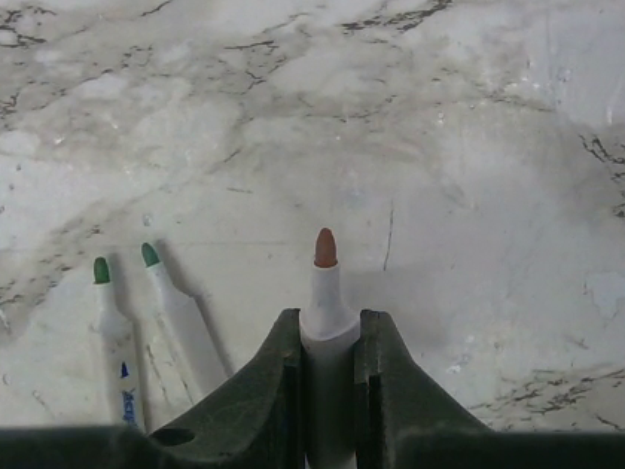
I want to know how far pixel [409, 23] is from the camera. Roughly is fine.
6 inches
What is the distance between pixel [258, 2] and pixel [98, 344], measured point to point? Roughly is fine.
4 inches
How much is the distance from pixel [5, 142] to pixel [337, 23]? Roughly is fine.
4 inches
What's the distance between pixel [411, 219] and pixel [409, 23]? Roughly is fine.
2 inches
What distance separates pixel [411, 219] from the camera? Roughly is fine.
7 inches
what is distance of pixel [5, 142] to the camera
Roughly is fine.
7 inches
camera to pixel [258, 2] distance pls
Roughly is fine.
6 inches
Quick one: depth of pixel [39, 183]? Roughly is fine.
7 inches
